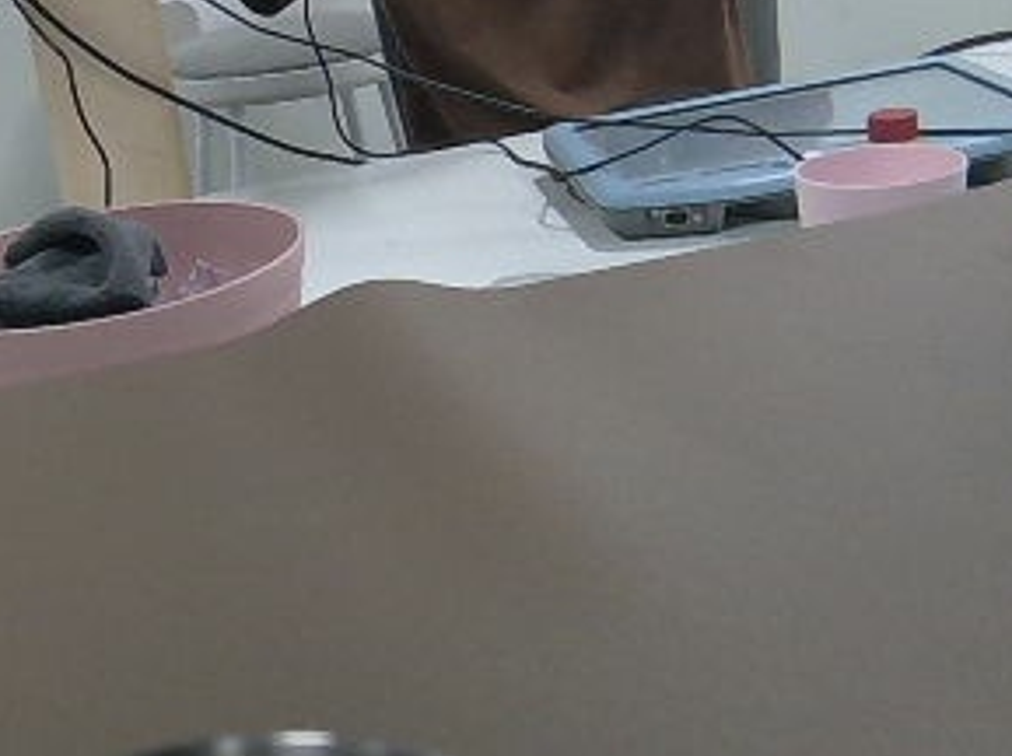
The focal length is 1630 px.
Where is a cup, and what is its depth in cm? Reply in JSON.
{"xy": [859, 180], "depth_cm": 77.1}
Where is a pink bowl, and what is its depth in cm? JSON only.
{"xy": [239, 232], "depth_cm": 79.9}
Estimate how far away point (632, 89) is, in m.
1.59
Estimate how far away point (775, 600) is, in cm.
35.9
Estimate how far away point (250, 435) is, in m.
0.50
